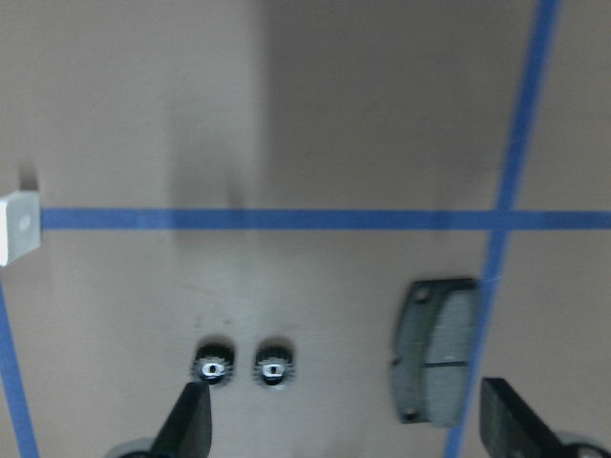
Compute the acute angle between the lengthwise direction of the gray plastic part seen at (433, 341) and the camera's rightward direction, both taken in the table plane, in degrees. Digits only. 90
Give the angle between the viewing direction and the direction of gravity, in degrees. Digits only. 21
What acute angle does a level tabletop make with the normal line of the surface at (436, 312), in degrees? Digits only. 74
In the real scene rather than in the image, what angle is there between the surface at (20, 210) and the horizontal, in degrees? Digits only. 88
